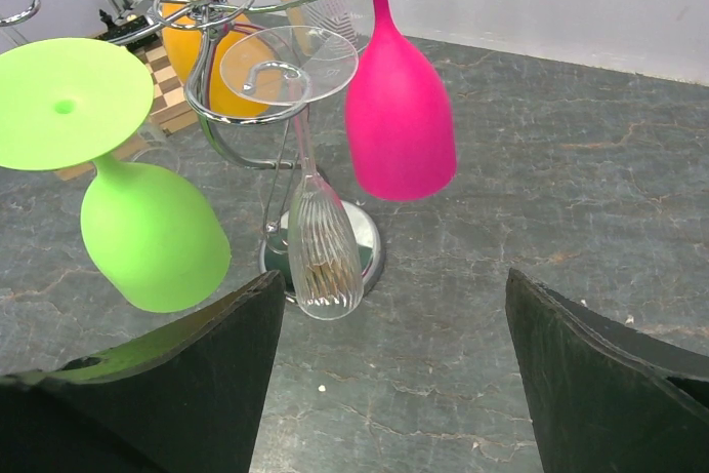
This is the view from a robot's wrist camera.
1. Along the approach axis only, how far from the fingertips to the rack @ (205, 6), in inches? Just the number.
6.5
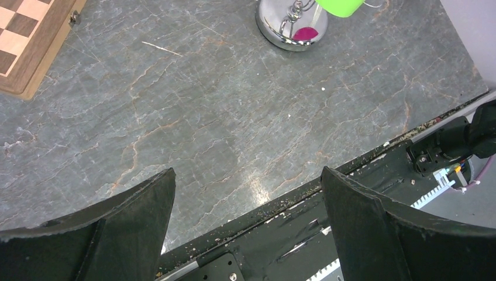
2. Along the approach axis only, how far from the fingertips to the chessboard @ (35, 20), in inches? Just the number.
11.4
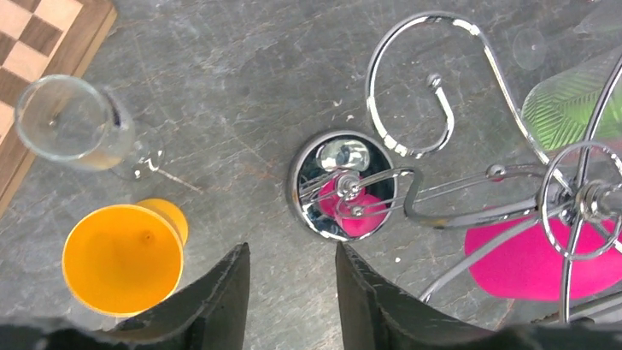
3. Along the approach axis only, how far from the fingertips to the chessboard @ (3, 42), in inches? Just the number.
10.9
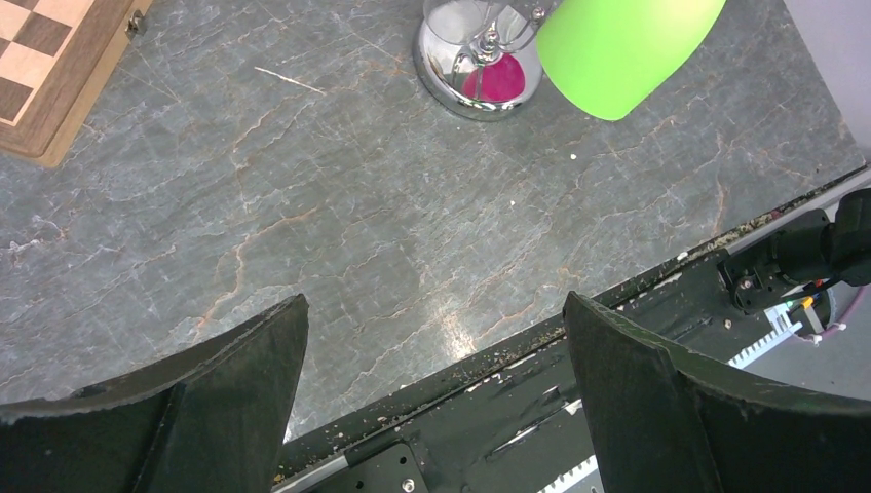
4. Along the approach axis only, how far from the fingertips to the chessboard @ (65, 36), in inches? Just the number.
11.2
